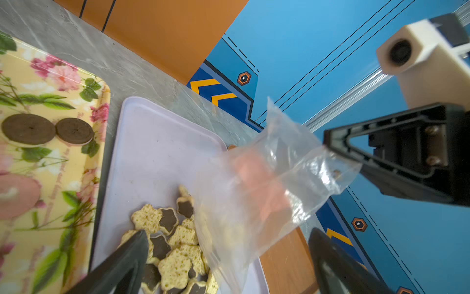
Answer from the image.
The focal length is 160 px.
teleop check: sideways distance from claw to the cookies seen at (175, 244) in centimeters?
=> left 5.9 centimeters
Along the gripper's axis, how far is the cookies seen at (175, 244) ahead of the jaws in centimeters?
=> 5.2 centimeters
